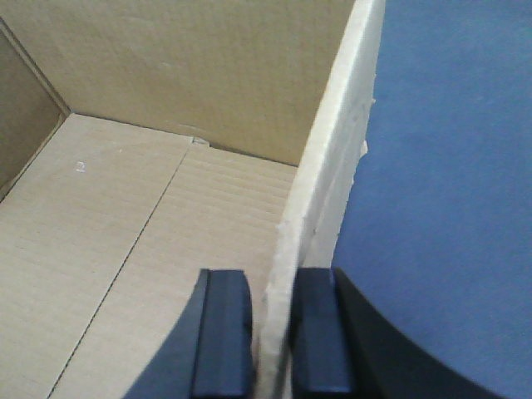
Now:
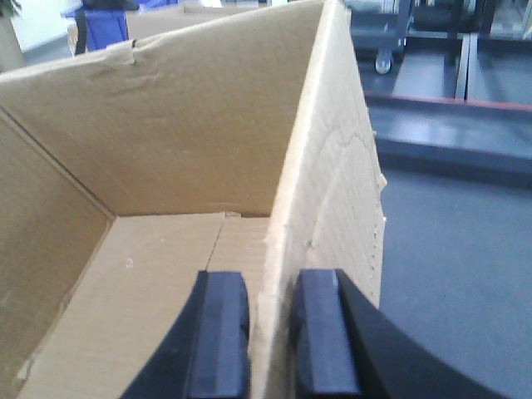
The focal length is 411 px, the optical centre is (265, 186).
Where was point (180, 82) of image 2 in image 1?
out of view
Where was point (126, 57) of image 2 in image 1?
out of view
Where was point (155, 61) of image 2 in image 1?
out of view
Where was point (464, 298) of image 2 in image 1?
[469, 117]
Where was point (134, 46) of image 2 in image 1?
out of view
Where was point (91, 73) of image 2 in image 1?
out of view
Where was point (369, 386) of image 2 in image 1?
on the gripper
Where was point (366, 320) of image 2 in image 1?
on the gripper
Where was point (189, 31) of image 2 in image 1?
out of view
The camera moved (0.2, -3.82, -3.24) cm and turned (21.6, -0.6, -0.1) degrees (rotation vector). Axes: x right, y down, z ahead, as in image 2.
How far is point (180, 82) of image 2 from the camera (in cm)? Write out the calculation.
Same point in image 1: out of view, so can't triangulate
Depth by eye ≈ 29.6 cm
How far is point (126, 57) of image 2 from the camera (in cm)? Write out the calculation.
Same point in image 1: out of view, so can't triangulate
Depth by eye ≈ 29.7 cm
